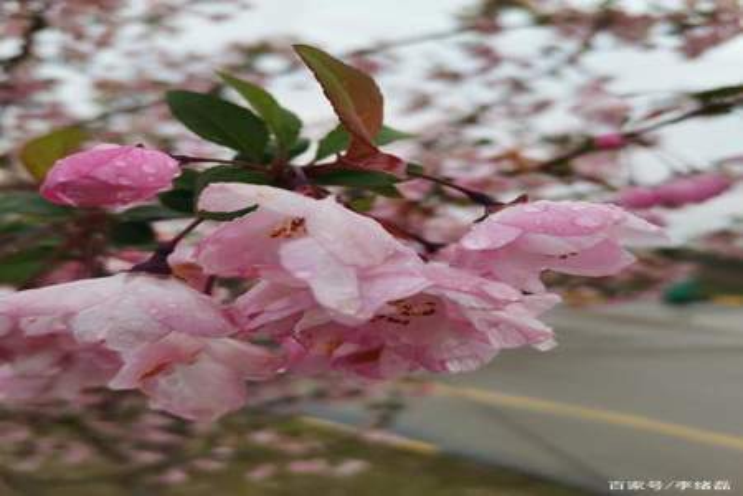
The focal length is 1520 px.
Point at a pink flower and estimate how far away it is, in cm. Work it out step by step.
Pixel: (403, 326)
Edges: (248, 326), (545, 326)
Size in pixels = 545 - 248 = 297 px
Physical size ≈ 4.8 cm
Depth = focal length × physical size / size in pixels = 1520 × 4.8 / 297 = 24.6 cm
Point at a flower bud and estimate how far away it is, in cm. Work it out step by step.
Pixel: (109, 176)
Edges: (42, 186), (177, 167)
Size in pixels = √((177 - 42)² + (186 - 167)²) = 136 px
Physical size ≈ 2.2 cm
Depth = focal length × physical size / size in pixels = 1520 × 2.2 / 136 = 24.6 cm
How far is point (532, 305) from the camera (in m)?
0.252
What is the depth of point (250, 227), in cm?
24.2
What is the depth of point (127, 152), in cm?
24.4
